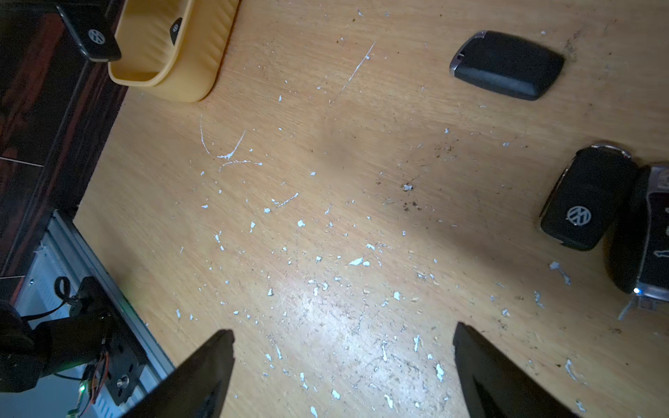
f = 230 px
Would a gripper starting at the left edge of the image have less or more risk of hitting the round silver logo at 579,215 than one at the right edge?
less

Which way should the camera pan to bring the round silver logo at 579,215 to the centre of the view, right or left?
right

